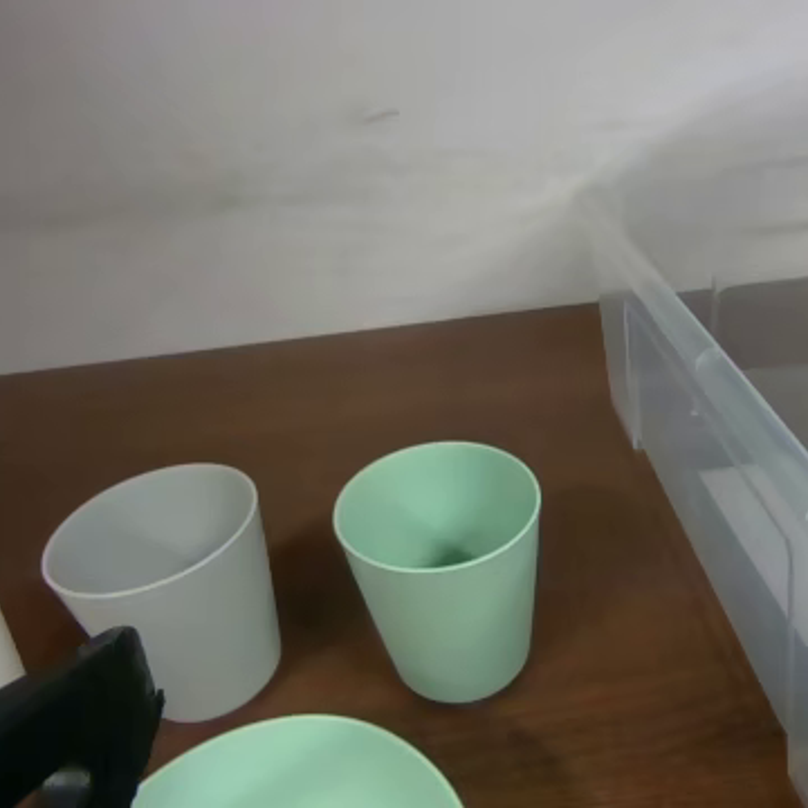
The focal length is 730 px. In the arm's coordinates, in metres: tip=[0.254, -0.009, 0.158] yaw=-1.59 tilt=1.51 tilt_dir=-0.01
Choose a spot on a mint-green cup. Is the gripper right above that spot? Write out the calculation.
Mint-green cup: at (441, 506)
Going straight down, the gripper lands: below the picture
Error right in the picture: about -0.040 m
Error up in the picture: about 0.185 m
Picture right, in the arm's axes = (cos(yaw), sin(yaw)) = (cos(-1.59), sin(-1.59)) = (-0.019, -1.000)
Picture up, in the arm's axes = (-sin(yaw), cos(yaw)) = (1.000, -0.019)
Move = error right * picture right + error up * picture up = -0.040 * (-0.019, -1.000) + 0.185 * (1.000, -0.019) = (0.186, 0.036) m
Goal = tip + move = (0.254, -0.009) + (0.186, 0.036) = (0.440, 0.027) m
Distance to move = sqrt(0.186^2 + 0.036^2) = 0.189 m
Lined up (within 0.02 m)? 0.189 >= 0.02, so no
